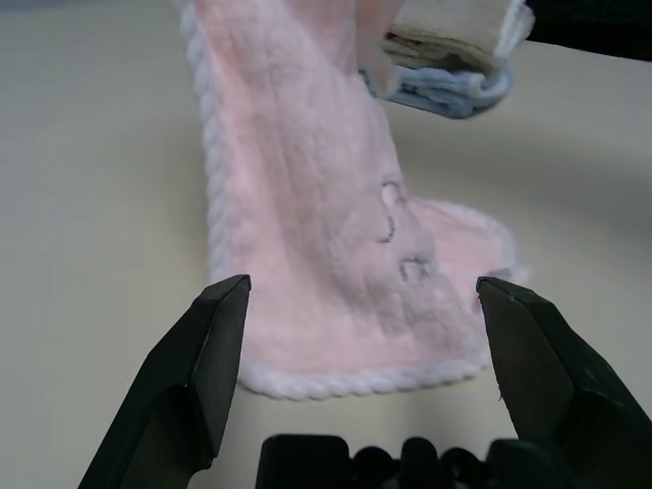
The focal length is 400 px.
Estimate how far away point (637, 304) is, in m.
0.195
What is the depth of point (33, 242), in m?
0.237
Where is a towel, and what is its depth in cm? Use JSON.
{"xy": [458, 94], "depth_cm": 37.2}
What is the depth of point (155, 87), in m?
0.434
